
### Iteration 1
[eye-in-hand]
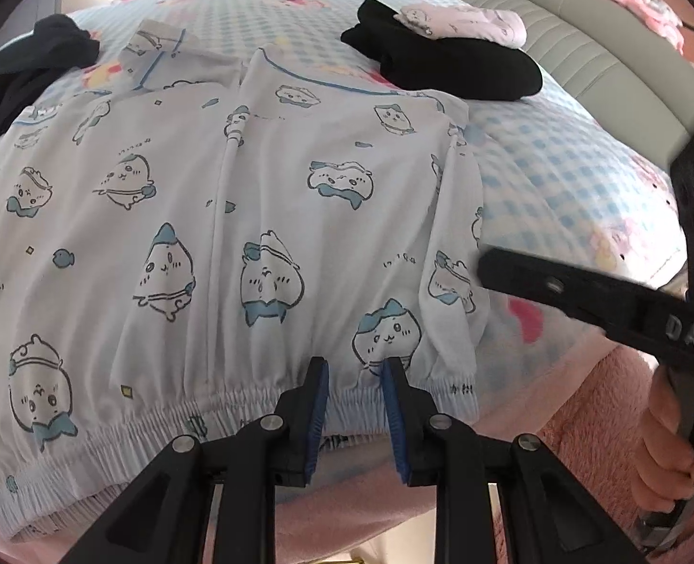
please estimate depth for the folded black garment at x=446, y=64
Around 30.1 centimetres.

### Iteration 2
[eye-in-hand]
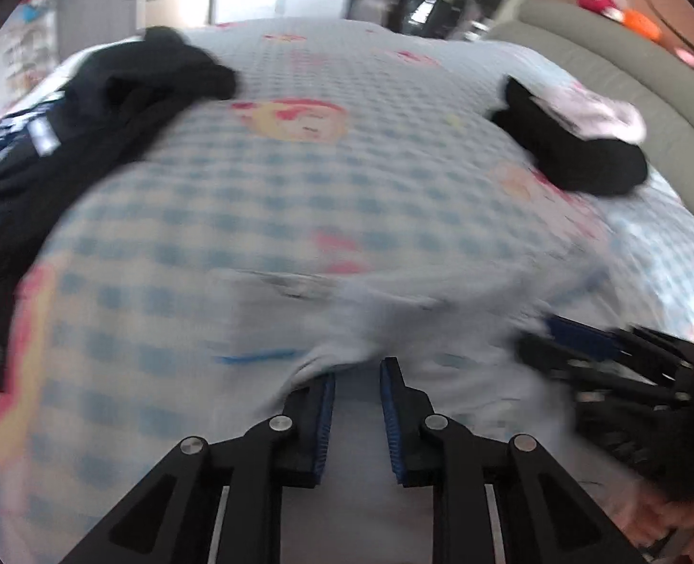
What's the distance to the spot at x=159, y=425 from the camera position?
Around 9.6 centimetres.
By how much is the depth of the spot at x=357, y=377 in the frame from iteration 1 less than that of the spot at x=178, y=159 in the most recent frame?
9.0 centimetres.
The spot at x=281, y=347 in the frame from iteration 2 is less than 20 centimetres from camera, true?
Yes.
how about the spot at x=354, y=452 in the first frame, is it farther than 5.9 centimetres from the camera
Yes.
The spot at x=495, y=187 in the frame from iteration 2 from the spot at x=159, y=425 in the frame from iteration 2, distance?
Around 32.8 centimetres.
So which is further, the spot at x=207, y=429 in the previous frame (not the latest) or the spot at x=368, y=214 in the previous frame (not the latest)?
The spot at x=368, y=214 in the previous frame (not the latest).
